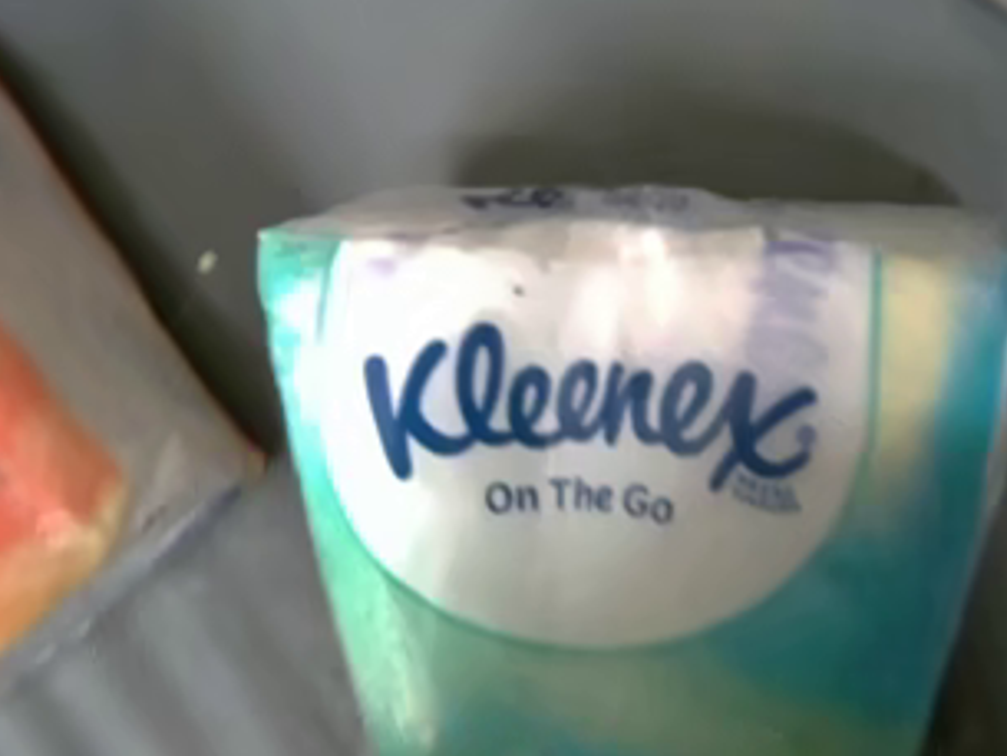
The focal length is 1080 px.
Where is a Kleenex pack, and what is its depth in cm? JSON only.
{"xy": [652, 394], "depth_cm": 6.3}
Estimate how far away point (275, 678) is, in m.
0.116
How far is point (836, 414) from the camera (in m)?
0.063
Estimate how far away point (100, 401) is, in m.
0.091
